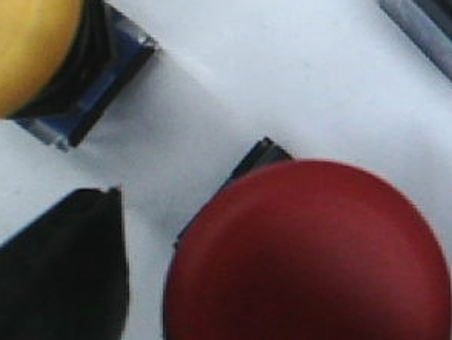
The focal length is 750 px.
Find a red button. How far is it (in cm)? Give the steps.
Location: (306, 310)
Edges: (163, 310), (451, 310)
Apparent size = 451 - 163 = 288 px
Real size ≈ 3.8 cm
Distance = focal length · real size / apparent size = 750 · 3.8 / 288 = 9.9 cm
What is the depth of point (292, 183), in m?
0.100
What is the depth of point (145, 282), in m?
0.168
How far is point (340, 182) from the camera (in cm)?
10.0
